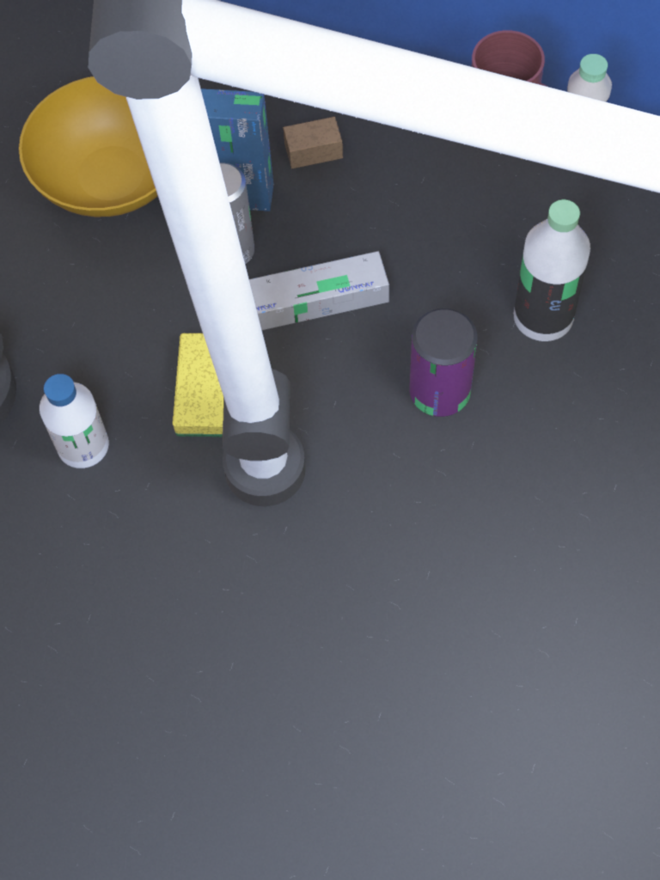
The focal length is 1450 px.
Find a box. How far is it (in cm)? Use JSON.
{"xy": [320, 290], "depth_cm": 158.1}
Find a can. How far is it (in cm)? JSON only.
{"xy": [442, 362], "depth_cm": 144.3}
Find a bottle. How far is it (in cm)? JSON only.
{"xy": [552, 274], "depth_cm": 146.9}
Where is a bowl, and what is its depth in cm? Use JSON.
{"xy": [86, 151], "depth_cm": 171.2}
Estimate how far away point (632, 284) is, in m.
1.617
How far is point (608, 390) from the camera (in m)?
1.559
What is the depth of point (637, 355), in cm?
157.7
